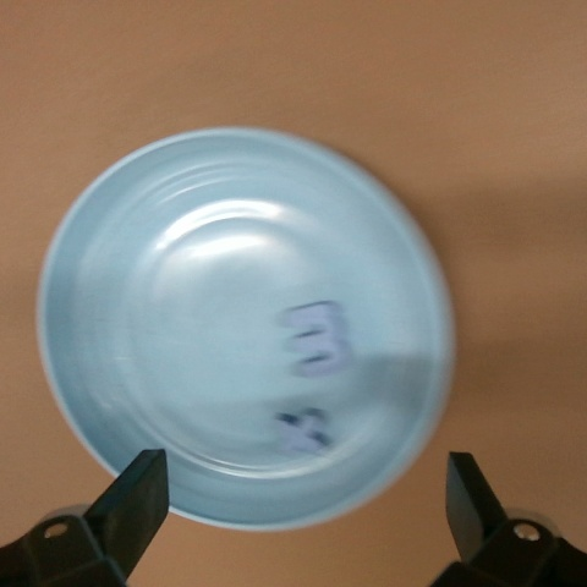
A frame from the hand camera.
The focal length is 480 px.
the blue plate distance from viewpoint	0.24 meters.
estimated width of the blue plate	0.20 meters.
